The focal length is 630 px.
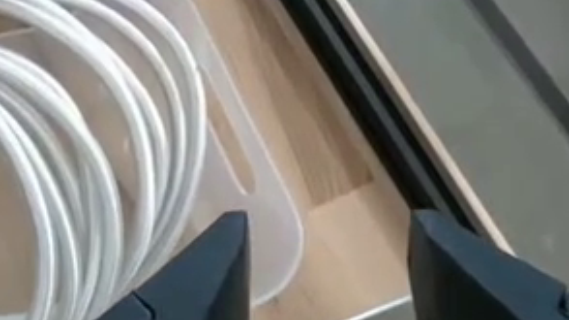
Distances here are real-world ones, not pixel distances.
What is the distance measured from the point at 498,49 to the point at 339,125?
1437 millimetres

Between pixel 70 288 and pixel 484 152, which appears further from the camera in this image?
pixel 484 152

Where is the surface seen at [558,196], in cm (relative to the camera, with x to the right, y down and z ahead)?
(65.0, 8.7, 149.5)

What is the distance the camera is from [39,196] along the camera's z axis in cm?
19.0

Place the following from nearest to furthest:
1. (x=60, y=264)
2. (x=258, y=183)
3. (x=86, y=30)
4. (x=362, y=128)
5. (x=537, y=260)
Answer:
(x=60, y=264) → (x=86, y=30) → (x=258, y=183) → (x=362, y=128) → (x=537, y=260)

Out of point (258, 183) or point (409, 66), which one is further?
point (409, 66)

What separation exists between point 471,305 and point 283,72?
26.6 centimetres

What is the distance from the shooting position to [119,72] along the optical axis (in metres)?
0.22

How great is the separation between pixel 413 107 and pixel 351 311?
11.7 cm

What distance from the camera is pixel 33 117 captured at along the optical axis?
7.98 inches

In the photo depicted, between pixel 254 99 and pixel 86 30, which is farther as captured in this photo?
pixel 254 99

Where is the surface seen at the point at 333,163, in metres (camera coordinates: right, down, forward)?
(0.025, 0.002, 0.327)

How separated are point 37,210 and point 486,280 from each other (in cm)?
14.7

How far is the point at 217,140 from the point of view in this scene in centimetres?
31.2

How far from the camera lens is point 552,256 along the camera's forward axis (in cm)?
142.1

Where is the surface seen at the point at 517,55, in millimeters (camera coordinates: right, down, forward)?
(619, -278, 1660)

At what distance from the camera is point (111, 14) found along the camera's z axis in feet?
0.76

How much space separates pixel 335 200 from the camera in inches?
12.53

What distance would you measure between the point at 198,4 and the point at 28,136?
174mm

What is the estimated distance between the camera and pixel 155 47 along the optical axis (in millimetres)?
243

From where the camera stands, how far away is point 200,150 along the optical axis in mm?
247

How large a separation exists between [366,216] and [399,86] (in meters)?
0.08

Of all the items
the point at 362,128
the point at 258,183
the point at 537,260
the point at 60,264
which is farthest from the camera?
the point at 537,260
